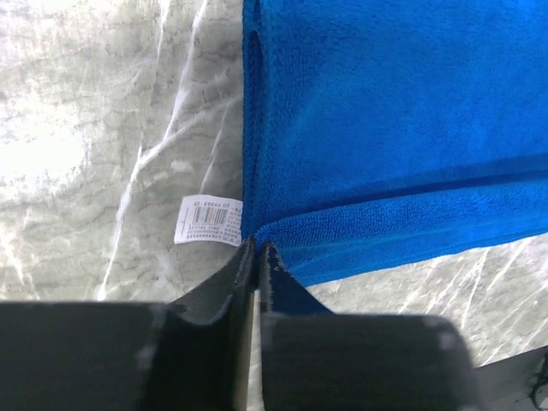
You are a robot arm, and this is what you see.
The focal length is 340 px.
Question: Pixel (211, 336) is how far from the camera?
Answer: 45 millimeters.

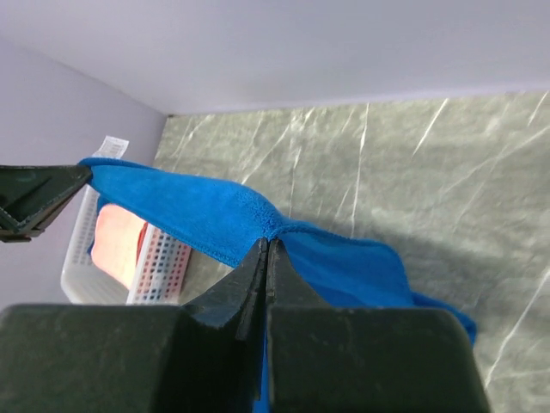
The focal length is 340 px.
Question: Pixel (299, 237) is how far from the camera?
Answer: 165 millimeters.

